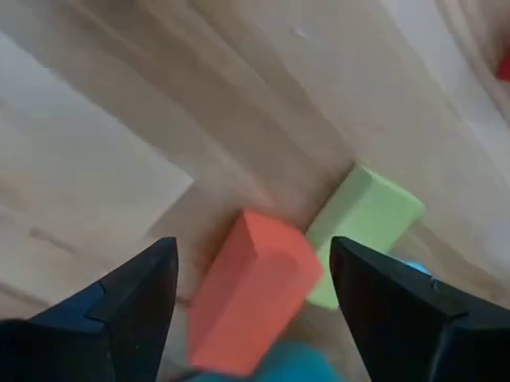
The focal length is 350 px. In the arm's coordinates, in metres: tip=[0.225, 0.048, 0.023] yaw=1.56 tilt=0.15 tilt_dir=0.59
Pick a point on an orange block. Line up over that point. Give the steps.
Orange block: pixel (250, 285)
Spot straight below the gripper: (245, 195)
Error right in the picture ~ -0.001 m
Error up in the picture ~ -0.021 m
Picture right, in the arm's axes = (cos(yaw), sin(yaw)) = (cos(1.56), sin(1.56)) = (0.011, 1.000)
Picture up, in the arm's axes = (-sin(yaw), cos(yaw)) = (-1.000, 0.011)
Move = error right * picture right + error up * picture up = -0.001 * (0.011, 1.000) + (-0.021) * (-1.000, 0.011) = (0.021, -0.001) m
Goal = tip + move = (0.225, 0.048) + (0.021, -0.001) = (0.246, 0.047) m
Distance to move = sqrt(0.021**2 + (-0.001)**2) = 0.021 m
Lined up already (within 0.02 m)? 0.021 >= 0.02, so no
